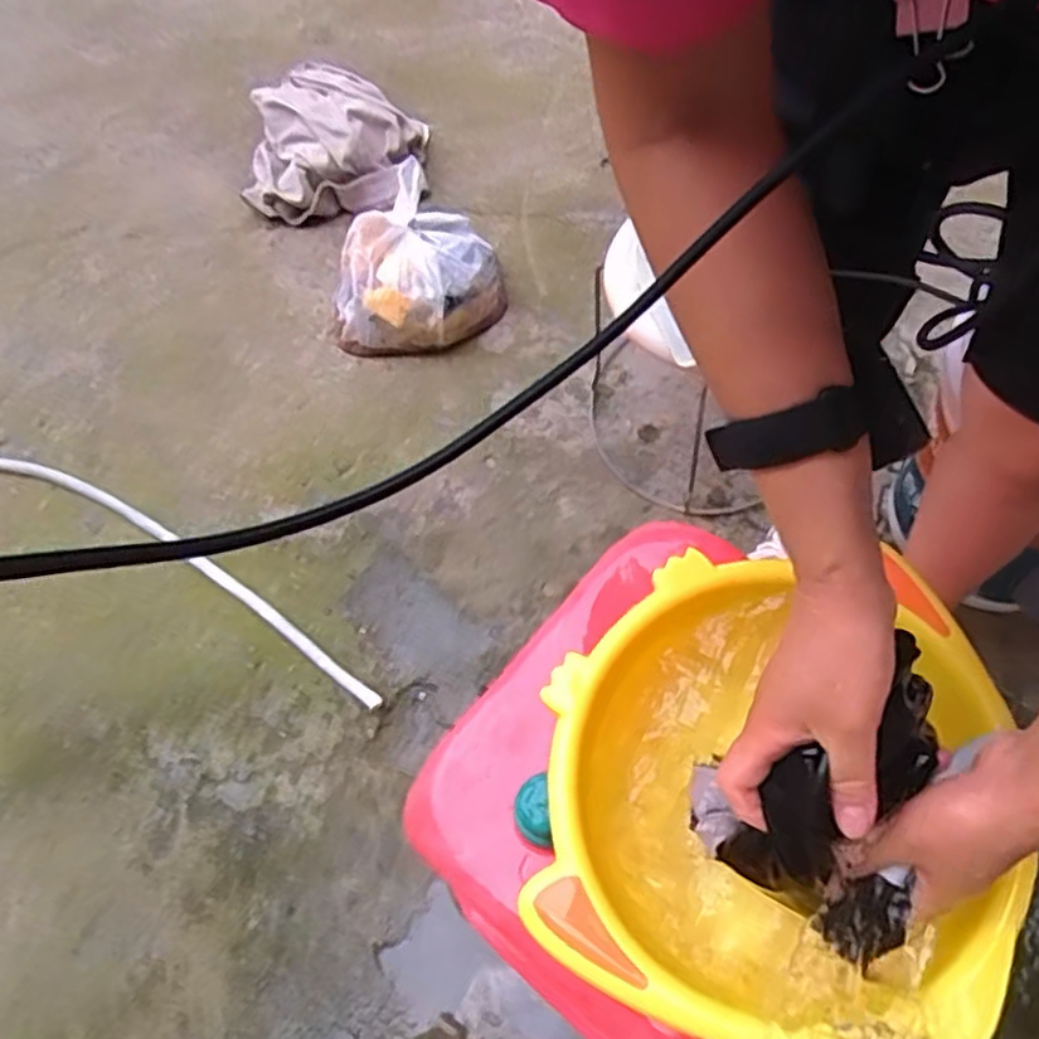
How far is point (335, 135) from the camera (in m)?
1.380
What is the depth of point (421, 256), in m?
1.216
